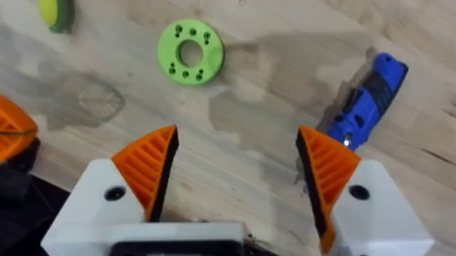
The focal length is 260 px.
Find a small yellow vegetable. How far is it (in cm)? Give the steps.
Pixel: (56, 13)
Opposite edges: (41, 16), (73, 16)
Apparent size = 73 − 41 = 32 px
Real size ≈ 4.2 cm
Distance = focal length × real size / apparent size = 260 × 4.2 / 32 = 34.1 cm
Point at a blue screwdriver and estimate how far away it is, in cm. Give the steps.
Pixel: (367, 107)
Opposite edges: (351, 90), (385, 112)
Apparent size = √((385 − 351)² + (112 − 90)²) = 40 px
Real size ≈ 5.0 cm
Distance = focal length × real size / apparent size = 260 × 5.0 / 40 = 32.5 cm
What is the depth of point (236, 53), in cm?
36.3
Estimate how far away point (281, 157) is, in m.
0.401
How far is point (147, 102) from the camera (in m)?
0.393
